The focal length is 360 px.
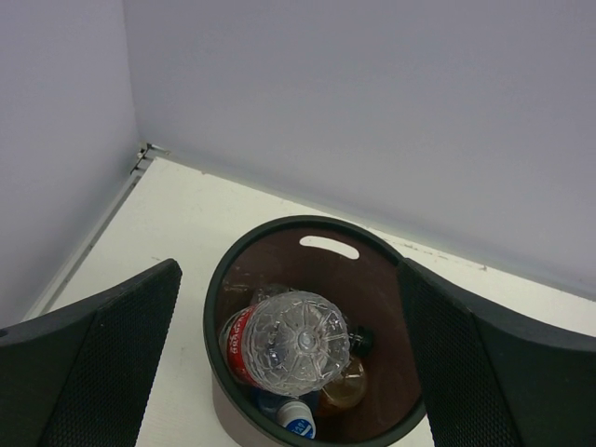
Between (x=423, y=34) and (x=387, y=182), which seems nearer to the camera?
(x=423, y=34)

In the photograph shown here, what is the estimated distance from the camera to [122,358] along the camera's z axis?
0.337 feet

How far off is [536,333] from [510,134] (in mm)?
538

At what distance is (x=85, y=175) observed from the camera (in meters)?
0.54

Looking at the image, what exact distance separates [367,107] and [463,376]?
49.9 centimetres

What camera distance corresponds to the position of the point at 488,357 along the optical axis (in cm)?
8.2

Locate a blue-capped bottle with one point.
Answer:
(300,426)

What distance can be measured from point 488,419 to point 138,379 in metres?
0.10

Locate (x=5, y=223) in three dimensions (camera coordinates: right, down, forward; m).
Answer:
(-0.340, -0.004, 0.408)

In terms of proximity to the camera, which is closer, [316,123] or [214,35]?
[214,35]

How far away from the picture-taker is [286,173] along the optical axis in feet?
2.20

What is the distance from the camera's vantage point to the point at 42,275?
1.613ft

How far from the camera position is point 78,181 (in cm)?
52.3

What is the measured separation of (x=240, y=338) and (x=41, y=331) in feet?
0.52

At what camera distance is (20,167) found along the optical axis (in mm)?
407

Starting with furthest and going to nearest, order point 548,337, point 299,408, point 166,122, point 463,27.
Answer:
1. point 166,122
2. point 463,27
3. point 299,408
4. point 548,337

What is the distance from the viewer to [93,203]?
1.889ft

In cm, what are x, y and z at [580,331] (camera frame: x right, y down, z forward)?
(51.4, 19.4, 66.6)

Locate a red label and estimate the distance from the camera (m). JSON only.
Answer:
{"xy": [237, 344], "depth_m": 0.237}
